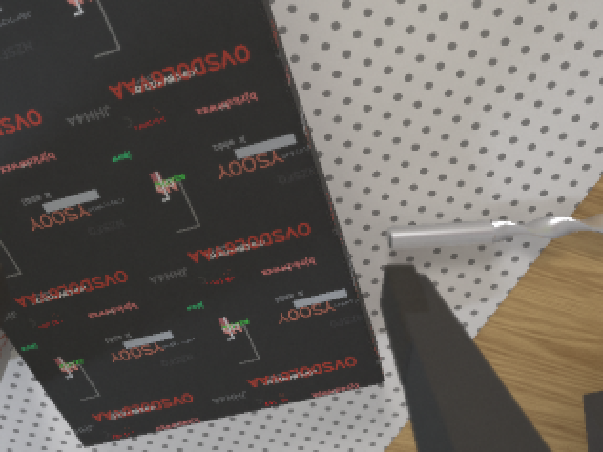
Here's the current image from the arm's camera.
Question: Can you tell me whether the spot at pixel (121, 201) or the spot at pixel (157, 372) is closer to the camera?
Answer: I'd say the spot at pixel (121, 201).

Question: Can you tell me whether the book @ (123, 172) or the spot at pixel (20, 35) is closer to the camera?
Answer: I'd say the spot at pixel (20, 35).

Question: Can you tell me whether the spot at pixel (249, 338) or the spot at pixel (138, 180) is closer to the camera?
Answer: I'd say the spot at pixel (138, 180).

